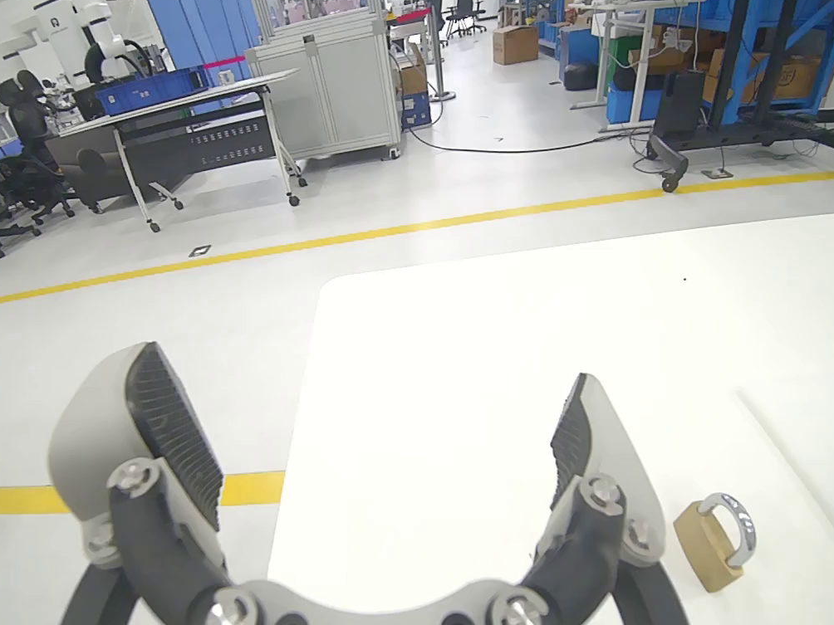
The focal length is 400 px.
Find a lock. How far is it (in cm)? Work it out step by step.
Pixel: (712, 544)
Edges: (700, 500), (739, 578)
Size in pixels = √((739 - 700)² + (578 - 500)²) = 87 px
Actual size ≈ 4.4 cm
Depth = focal length × actual size / size in pixels = 400 × 4.4 / 87 = 20.2 cm
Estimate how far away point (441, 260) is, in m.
1.818
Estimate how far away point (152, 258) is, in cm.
235.7
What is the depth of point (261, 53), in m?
2.325
